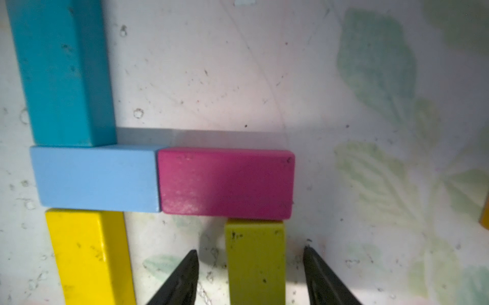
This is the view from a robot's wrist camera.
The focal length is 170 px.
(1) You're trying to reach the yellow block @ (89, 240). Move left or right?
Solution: left
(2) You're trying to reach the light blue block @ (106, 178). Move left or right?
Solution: left
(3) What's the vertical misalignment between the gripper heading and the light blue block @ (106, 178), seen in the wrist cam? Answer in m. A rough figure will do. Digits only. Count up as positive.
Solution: 0.04
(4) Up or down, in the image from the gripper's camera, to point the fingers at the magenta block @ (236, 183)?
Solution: up
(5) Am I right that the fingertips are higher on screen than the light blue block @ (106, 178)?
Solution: no
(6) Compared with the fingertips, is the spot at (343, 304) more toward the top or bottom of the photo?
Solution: bottom
